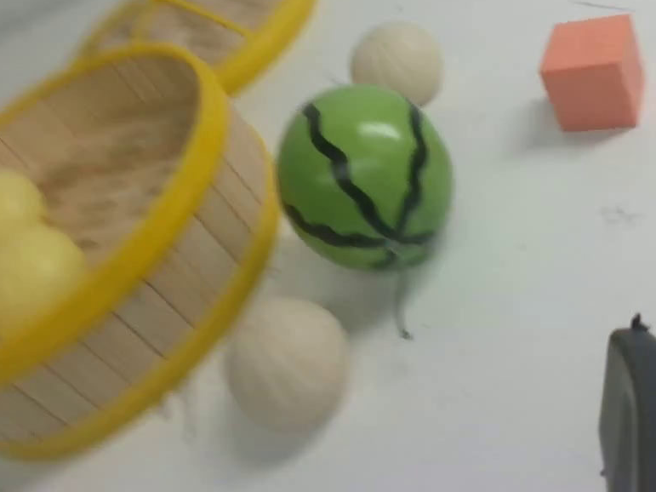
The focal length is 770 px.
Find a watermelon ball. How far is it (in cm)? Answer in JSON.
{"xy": [365, 174], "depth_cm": 29.1}
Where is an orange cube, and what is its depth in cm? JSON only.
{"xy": [591, 69], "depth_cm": 32.1}
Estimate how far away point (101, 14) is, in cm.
71.5
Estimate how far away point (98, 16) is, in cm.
71.6
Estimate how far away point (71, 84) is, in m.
0.48
